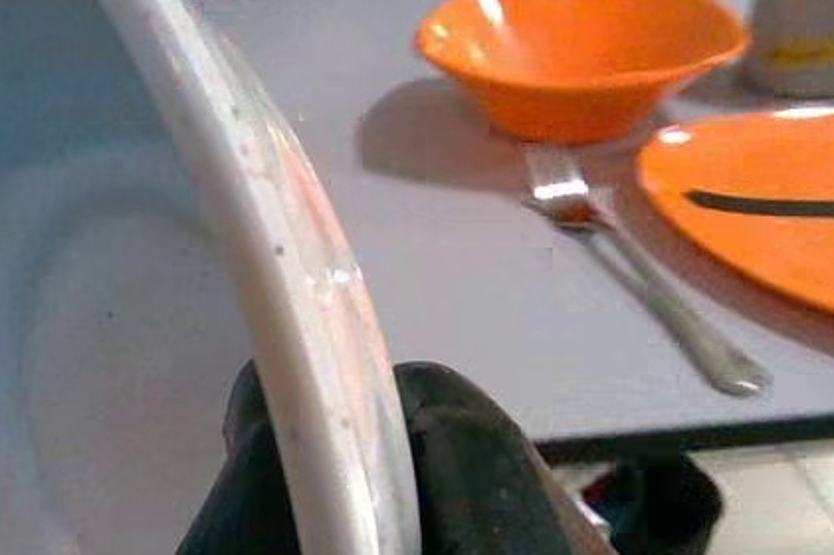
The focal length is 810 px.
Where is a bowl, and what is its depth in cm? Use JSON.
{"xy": [525, 44], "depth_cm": 53.9}
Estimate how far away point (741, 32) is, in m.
0.44
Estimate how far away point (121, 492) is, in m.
0.14
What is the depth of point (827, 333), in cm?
31.2
